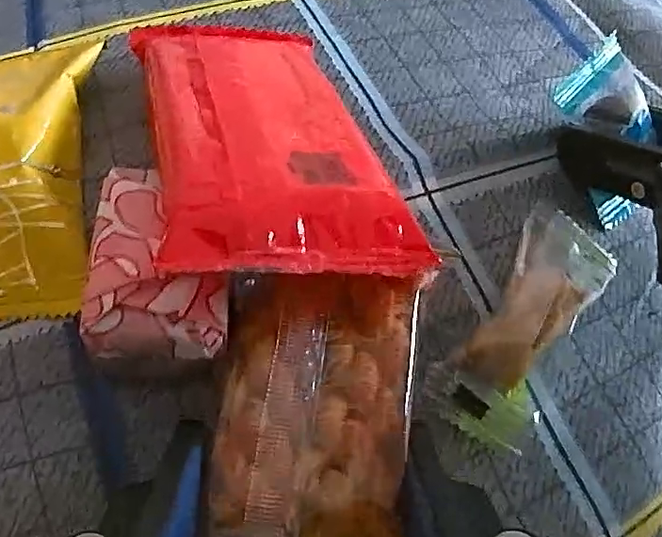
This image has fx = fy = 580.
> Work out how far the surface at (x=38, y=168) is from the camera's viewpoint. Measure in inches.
Its depth is about 5.4 inches.
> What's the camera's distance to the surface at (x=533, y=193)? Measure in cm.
Approximately 17.4 centimeters.
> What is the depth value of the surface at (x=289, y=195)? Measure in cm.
12.3 centimeters or so.
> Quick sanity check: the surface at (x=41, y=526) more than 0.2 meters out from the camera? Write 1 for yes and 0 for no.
0
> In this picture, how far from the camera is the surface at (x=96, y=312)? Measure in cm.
The depth is 11.4 centimeters.
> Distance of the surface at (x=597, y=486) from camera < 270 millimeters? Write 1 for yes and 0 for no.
1
